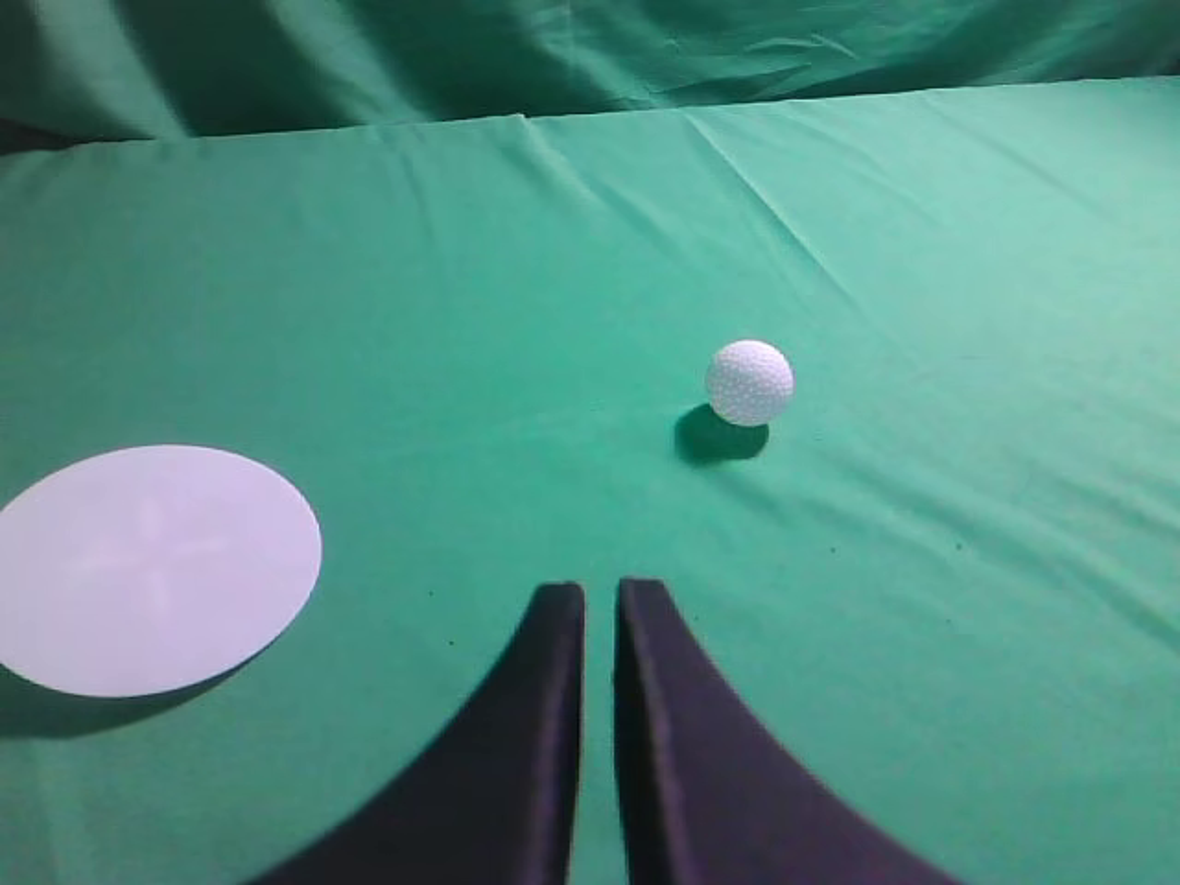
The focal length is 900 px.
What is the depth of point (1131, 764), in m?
0.301
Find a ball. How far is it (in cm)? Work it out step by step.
Position in the image: (751, 378)
Opposite edges: (707, 384), (793, 384)
Apparent size = 793 − 707 = 86 px
Physical size ≈ 3.8 cm
Distance = focal length × physical size ÷ apparent size = 900 × 3.8 ÷ 86 = 39.8 cm
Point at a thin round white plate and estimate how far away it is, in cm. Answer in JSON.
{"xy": [157, 563], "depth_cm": 33.8}
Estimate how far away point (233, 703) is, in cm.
30.2
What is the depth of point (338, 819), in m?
0.274
